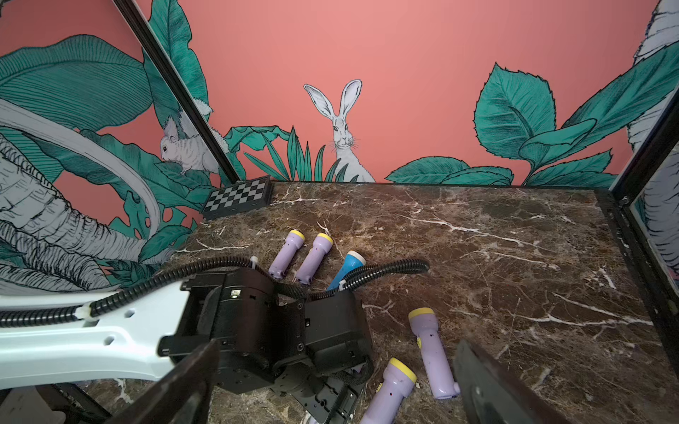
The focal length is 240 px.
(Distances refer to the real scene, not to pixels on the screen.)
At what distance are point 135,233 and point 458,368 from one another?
909mm

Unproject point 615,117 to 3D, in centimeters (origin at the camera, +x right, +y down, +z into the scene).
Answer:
(56.4, -19.0, 48.0)

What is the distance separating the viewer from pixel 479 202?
0.602 m

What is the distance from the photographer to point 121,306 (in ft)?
0.603

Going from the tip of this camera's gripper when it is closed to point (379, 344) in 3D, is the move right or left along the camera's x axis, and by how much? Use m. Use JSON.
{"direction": "right", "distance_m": 0.079}

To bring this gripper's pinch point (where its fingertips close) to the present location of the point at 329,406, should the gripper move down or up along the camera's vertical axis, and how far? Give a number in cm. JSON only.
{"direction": "down", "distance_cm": 16.0}

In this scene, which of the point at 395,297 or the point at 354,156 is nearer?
the point at 395,297

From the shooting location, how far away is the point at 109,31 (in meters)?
0.643

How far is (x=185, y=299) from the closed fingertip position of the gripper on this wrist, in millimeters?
157

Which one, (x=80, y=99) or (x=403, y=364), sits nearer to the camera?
(x=403, y=364)

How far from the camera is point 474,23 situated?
1.529ft

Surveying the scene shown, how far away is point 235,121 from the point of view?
0.828m

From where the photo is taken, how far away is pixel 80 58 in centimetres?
59.4

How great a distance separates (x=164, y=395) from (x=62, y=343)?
0.570 feet

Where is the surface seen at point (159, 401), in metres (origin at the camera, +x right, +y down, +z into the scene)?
(-0.049, 0.047, 0.066)

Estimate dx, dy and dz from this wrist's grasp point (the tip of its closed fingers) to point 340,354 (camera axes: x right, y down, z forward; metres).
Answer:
(0.003, 0.063, 0.116)

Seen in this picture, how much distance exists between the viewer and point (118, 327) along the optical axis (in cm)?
17.2

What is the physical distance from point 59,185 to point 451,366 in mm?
926

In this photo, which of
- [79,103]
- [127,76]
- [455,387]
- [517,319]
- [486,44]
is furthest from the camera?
[127,76]

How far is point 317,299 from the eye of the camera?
0.248 m

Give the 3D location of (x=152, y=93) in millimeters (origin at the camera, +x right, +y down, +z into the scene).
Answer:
(-572, -364, 741)

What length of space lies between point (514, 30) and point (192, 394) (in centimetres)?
66.3

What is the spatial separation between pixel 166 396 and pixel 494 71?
670mm

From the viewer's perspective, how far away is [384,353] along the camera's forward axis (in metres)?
0.427

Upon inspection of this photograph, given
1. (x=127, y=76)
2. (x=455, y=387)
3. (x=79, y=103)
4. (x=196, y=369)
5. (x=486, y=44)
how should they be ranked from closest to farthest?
(x=196, y=369) → (x=455, y=387) → (x=486, y=44) → (x=79, y=103) → (x=127, y=76)

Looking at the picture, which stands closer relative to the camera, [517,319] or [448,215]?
[517,319]

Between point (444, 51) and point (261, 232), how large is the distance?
0.637 m
